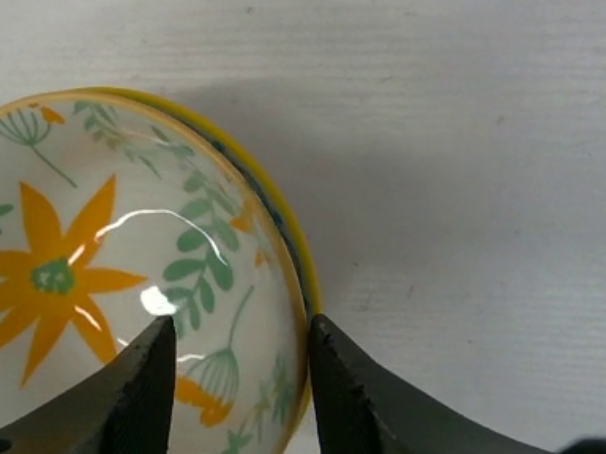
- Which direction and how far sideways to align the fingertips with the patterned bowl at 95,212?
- 4.7 centimeters left.
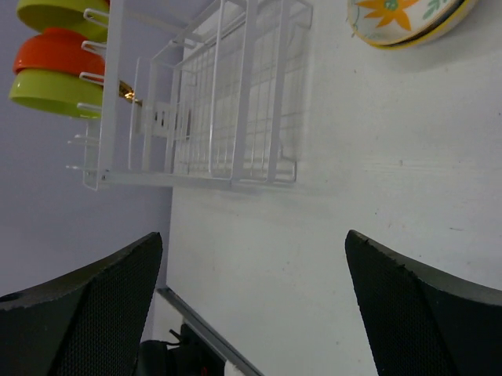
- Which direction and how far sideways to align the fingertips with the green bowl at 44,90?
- 24.0 centimeters left.
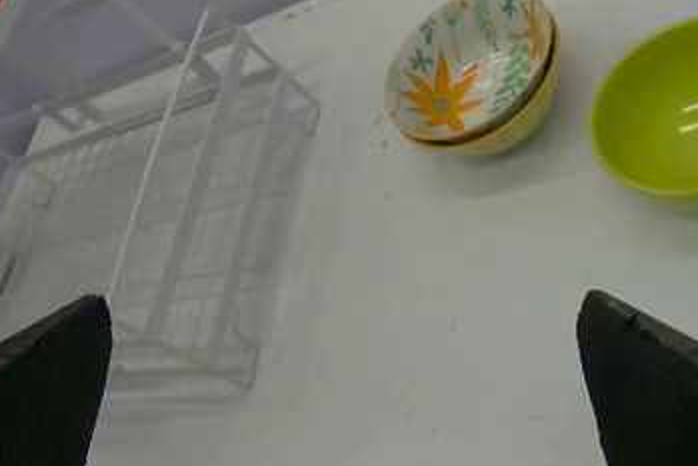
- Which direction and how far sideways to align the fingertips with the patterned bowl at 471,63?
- 8.4 centimeters right.
